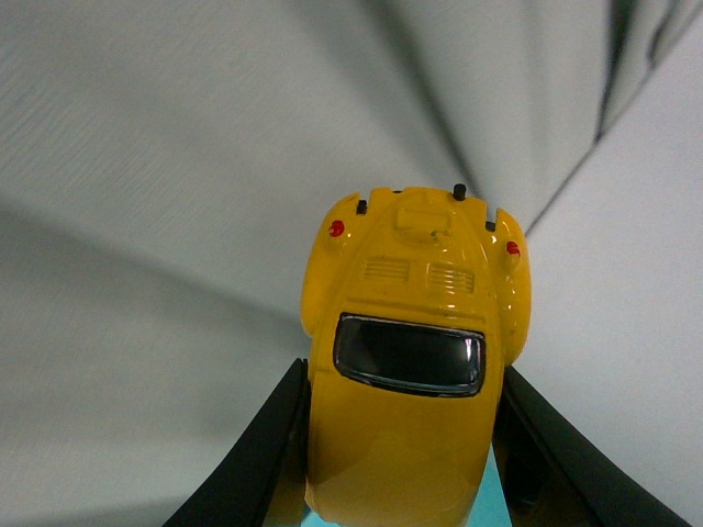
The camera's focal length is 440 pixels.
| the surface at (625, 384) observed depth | 33.1 centimeters. |
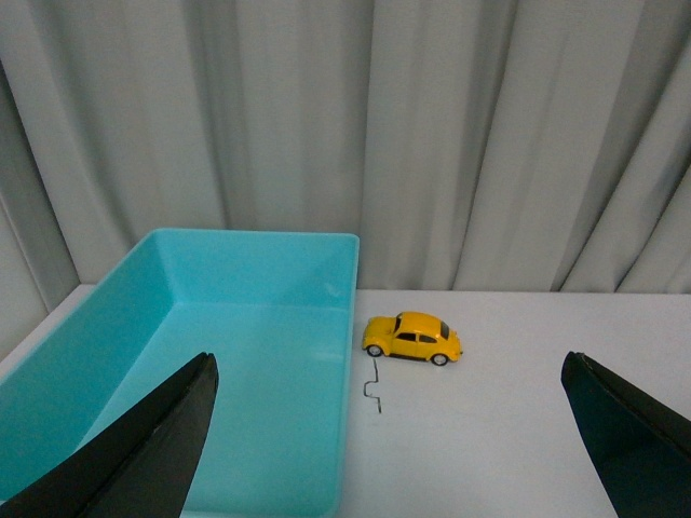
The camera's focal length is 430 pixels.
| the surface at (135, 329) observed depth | 45.5 centimeters. |
